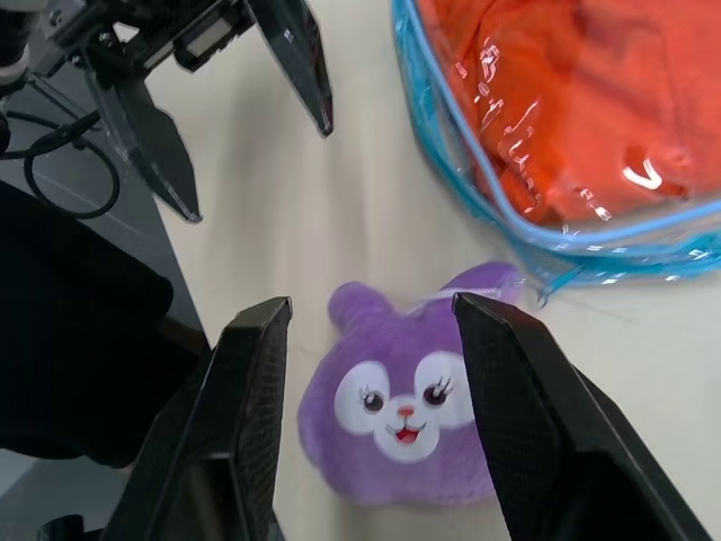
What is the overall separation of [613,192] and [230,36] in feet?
0.55

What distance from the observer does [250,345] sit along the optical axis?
0.239 feet

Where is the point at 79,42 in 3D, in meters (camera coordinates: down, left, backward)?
(-0.080, 0.096, -0.153)

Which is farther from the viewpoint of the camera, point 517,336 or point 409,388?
point 409,388

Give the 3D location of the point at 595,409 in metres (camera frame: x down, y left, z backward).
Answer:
(0.020, -0.034, -0.063)

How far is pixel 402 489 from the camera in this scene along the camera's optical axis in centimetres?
14.9

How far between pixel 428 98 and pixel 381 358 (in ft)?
0.47

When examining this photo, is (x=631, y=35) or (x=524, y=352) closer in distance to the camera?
(x=524, y=352)

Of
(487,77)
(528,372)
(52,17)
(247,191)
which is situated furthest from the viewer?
(247,191)

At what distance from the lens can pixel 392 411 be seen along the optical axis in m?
0.16

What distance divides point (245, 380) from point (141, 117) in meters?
0.13

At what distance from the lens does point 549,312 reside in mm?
186

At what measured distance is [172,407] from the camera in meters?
0.07

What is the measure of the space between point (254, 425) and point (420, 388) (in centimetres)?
10.0

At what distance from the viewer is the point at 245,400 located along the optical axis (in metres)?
0.06

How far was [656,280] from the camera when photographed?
174 millimetres

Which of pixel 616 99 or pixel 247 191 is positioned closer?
pixel 616 99

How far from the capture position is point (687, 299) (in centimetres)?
16.8

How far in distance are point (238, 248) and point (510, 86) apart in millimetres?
182

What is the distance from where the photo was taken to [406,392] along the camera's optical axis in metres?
0.16

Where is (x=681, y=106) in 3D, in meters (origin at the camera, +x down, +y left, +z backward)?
(-0.064, -0.128, -0.172)

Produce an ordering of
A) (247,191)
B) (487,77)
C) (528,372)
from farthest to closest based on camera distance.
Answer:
(247,191)
(487,77)
(528,372)

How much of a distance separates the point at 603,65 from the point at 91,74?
20.2cm
